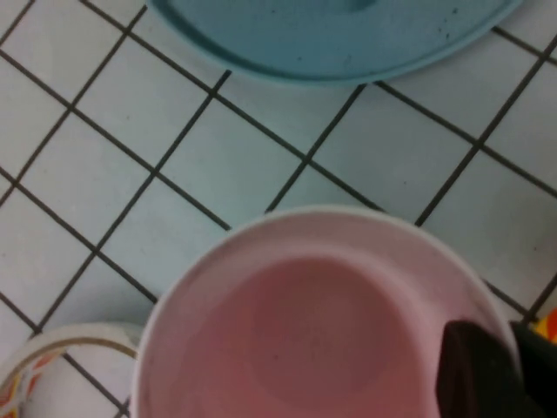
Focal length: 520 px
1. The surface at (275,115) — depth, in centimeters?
32.1 centimeters
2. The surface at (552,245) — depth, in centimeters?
28.5 centimeters
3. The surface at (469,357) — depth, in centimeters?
9.5 centimeters
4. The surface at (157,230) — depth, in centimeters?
32.6 centimeters
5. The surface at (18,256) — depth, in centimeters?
34.1 centimeters
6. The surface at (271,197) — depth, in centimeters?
31.6 centimeters
